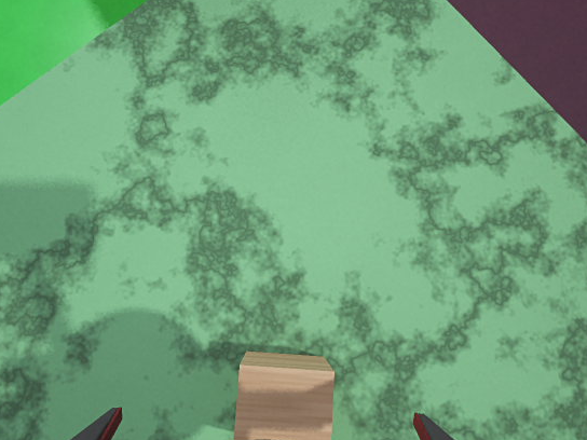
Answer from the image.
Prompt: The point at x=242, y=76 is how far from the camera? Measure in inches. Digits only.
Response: 10.6

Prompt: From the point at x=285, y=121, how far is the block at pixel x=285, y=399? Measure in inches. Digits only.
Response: 6.4

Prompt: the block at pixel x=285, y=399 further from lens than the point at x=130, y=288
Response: no

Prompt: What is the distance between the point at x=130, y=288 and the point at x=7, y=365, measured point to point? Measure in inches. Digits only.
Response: 3.2

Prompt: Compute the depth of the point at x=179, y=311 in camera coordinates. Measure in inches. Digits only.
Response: 9.5

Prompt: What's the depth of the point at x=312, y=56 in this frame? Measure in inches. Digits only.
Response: 10.7

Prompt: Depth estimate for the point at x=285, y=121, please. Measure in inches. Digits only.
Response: 10.4

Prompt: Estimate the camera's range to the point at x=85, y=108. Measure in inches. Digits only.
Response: 10.2

